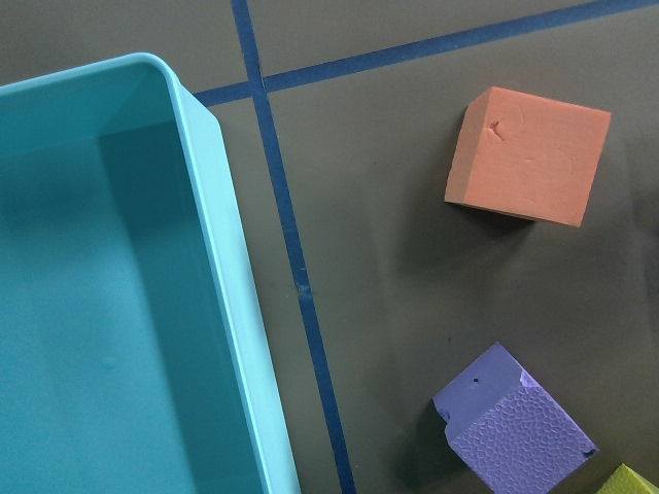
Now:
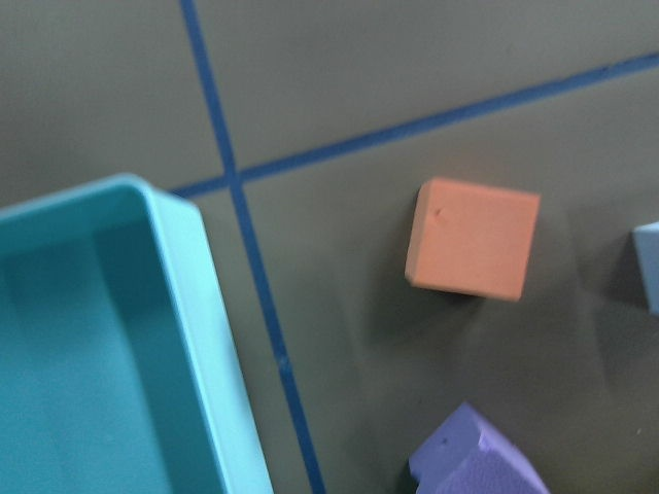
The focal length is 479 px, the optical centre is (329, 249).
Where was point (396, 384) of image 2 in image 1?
[425, 320]
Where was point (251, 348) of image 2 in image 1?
[270, 274]
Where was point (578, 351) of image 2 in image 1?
[622, 294]
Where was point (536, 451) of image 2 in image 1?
[568, 397]
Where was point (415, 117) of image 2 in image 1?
[468, 23]
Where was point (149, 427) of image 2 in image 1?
[156, 354]
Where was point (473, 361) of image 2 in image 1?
[509, 300]
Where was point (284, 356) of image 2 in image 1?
[305, 284]
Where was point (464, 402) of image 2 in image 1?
[497, 343]
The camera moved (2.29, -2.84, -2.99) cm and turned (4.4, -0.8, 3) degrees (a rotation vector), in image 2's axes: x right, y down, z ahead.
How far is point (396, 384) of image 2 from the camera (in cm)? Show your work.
Match in image 1: (425, 320)
Lens distortion: small
Without the rotation = (425, 320) rotated by (-4.4, 0.8, -3) degrees = (438, 353)
Shift in x = 438 − 396 = 42 px
Pixels from centre = 438 − 329 = 109 px
Depth = (focal length × move right − pixels from centre × move ahead) / shift = (479 × 2.29 − 109 × (-2.99)) / 42 = (1096.91 − (-325.91)) / 42 = 1422.82 / 42 = 33.9 cm
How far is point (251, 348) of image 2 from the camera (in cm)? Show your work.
Match in image 1: (270, 274)
Lens distortion: small
Without the rotation = (270, 274) rotated by (-4.4, 0.8, -3) degrees = (279, 314)
Shift in y = 314 − 348 = -34 px
Pixels from centre = 314 − 249 = 65 px
Depth = (focal length × move down − pixels from centre × move ahead) / shift = (479 × (-2.84) − 65 × (-2.99)) / (-34) = (-1360.36 − (-194.35)) / (-34) = -1166.01 / (-34) = 34.3 cm
